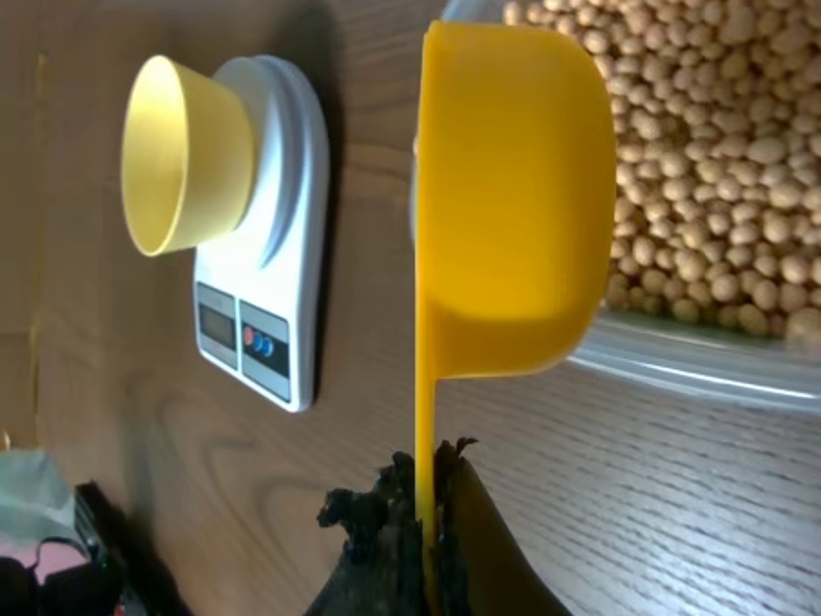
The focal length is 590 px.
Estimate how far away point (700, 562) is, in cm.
20.3
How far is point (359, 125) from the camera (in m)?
0.340
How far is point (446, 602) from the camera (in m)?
0.061
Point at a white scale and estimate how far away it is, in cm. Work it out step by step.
Location: (260, 265)
Edges: (250, 386), (272, 58)
Size in pixels = √((272 - 250)² + (386 - 58)²) = 329 px
True size ≈ 21.5 cm
Distance = focal length · true size / size in pixels = 590 · 21.5 / 329 = 38.6 cm
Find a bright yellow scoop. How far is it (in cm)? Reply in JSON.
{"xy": [517, 147], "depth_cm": 8.4}
